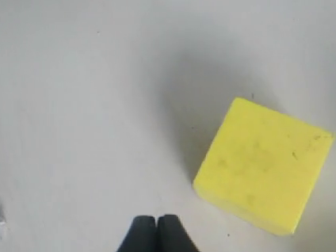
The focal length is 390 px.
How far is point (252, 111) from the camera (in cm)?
22.7
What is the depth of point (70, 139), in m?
0.312
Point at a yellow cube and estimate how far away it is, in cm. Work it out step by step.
Position in the image: (264, 163)
Edge pixels: (211, 144), (313, 187)
Size in pixels = √((313 − 211)² + (187 − 144)²) = 111 px
Physical size ≈ 5.9 cm
Depth = focal length × physical size ÷ size in pixels = 390 × 5.9 ÷ 111 = 20.7 cm
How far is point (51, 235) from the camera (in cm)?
29.4
